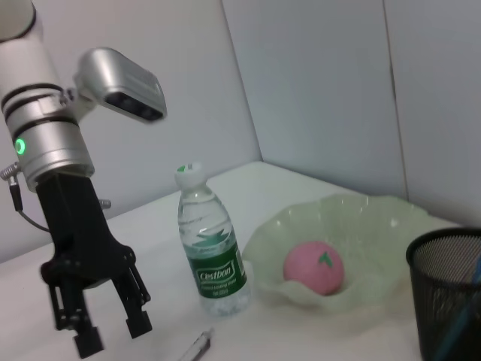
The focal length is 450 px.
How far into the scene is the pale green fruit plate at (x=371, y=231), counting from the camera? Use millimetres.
581 millimetres
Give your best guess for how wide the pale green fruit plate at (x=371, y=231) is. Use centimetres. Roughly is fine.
20 centimetres
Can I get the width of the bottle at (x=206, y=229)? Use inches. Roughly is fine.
2 inches
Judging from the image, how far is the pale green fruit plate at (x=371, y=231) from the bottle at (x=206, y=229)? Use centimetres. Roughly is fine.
22 centimetres
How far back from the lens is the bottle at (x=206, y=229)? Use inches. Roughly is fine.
19 inches
